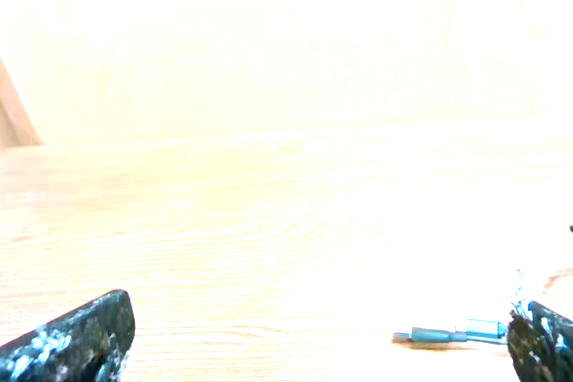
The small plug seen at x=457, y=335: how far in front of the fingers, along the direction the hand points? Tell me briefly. 12.3 centimeters along the approach axis.
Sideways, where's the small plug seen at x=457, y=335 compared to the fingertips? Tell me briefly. Best guess: 9.3 centimeters right.
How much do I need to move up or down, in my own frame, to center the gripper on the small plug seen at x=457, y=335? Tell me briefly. Around 14.6 centimeters down, I think.
